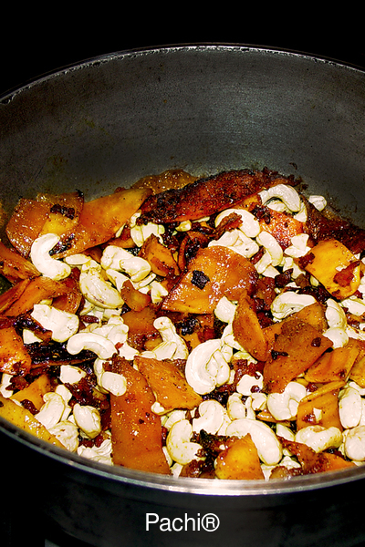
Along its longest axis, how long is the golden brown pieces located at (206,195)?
I'd put the golden brown pieces located at (206,195) at 0.090 m.
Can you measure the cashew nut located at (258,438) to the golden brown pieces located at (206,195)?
Approximately 0.150 m.
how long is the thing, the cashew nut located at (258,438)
Around 0.027 m, longest side.
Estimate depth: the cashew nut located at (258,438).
The camera is 0.323 m from the cashew nut located at (258,438).
